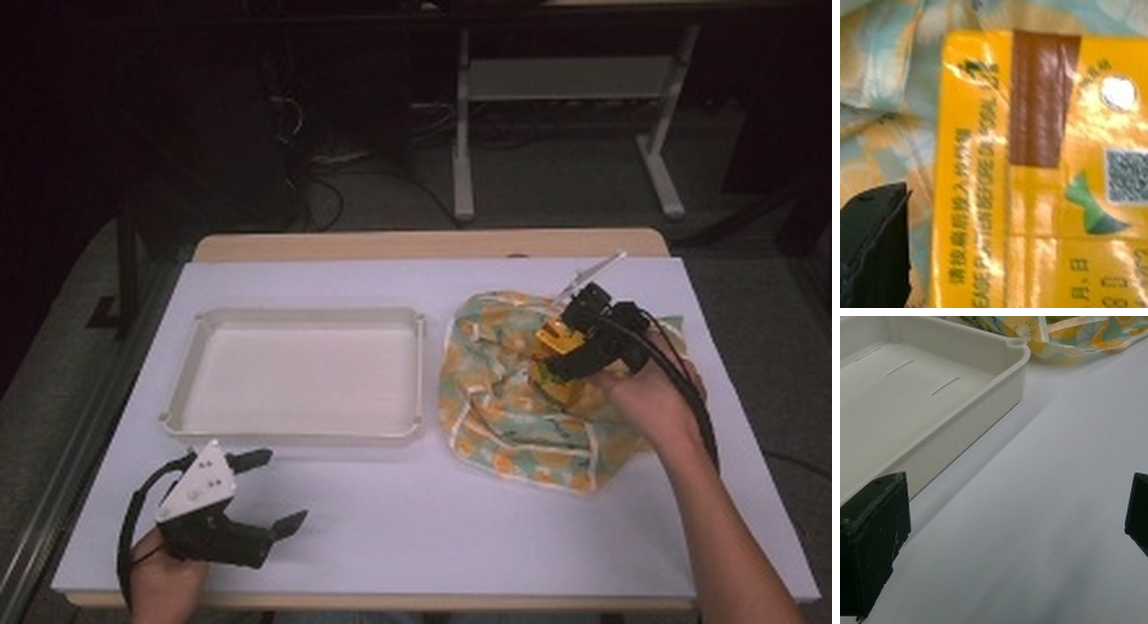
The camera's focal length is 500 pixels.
### Of the yellow packet seen at 1052,136 and point 850,92, is the latter farther from the camera? Format: JSON
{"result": true}

### How far does the camera sit from point 1036,155? Answer in cm. Format: JSON
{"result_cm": 10.9}

### the depth at point 995,242? Answer in cm. Format: JSON
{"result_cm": 10.4}

### Depth of point 857,161 from the viewer? Answer in cm. Format: JSON
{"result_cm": 18.0}

